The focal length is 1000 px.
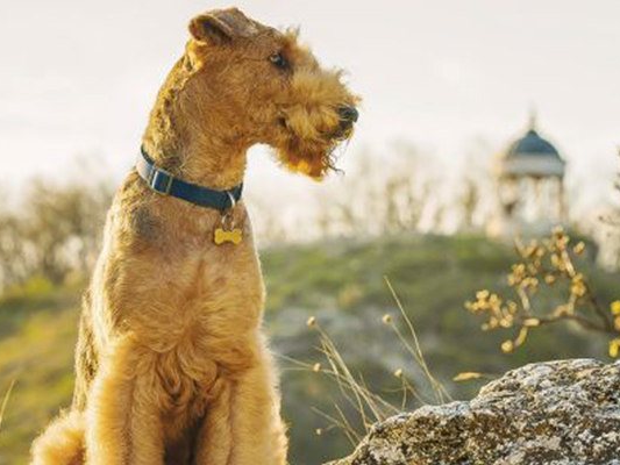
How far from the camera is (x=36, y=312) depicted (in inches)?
1751

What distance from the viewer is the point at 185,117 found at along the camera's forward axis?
4028 millimetres

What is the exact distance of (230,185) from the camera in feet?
13.4

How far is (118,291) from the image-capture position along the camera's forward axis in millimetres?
3803

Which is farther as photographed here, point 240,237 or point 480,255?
point 480,255

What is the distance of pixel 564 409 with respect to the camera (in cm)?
308

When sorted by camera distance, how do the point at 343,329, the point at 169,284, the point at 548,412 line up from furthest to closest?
the point at 343,329 > the point at 169,284 > the point at 548,412

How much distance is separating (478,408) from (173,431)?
52.8 inches

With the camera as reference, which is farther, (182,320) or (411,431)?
(182,320)

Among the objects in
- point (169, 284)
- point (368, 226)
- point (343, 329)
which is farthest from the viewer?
point (368, 226)

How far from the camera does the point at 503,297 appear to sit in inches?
1372

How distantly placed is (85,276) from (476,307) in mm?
42790

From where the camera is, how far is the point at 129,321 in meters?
3.80

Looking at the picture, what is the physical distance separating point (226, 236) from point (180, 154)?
408 mm

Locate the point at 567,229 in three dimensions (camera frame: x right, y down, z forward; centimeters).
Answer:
(907, -10, 3478)

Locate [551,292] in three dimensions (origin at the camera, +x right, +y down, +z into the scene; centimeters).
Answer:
(885, 219, 3607)

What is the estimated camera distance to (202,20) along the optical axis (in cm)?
398

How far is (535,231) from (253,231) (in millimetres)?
35334

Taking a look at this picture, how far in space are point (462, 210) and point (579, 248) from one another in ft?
147

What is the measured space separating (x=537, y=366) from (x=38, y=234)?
46227mm

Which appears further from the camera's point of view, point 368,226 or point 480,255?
point 368,226

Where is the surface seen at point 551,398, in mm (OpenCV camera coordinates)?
(777, 533, 3167)

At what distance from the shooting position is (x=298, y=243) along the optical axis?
4790 cm
